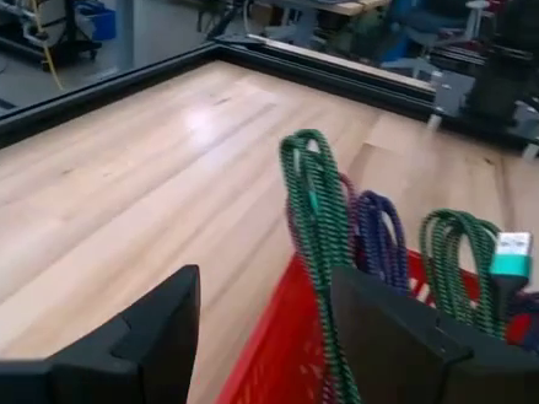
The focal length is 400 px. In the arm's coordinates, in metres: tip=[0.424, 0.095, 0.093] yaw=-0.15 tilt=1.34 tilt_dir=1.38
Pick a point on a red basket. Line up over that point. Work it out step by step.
Red basket: at (267, 353)
Where the gripper would land: (244, 375)
Offset right in the image ≈ 0.011 m
Offset up in the image ≈ 0.018 m
Image right, in the arm's axes = (cos(yaw), sin(yaw)) = (cos(-0.15), sin(-0.15)) = (0.989, -0.149)
Image up, in the arm's axes = (-sin(yaw), cos(yaw)) = (0.149, 0.989)
Move = offset right × image right + offset up × image up = 0.011 × (0.989, -0.149) + 0.018 × (0.149, 0.989) = (0.014, 0.016) m
New position = tip + move = (0.424, 0.095) + (0.014, 0.016) = (0.438, 0.111) m
Distance to move = √(0.014² + 0.016²) = 0.021 m
Lined up already (within 0.02 m)? 0.021 ≥ 0.02, so no
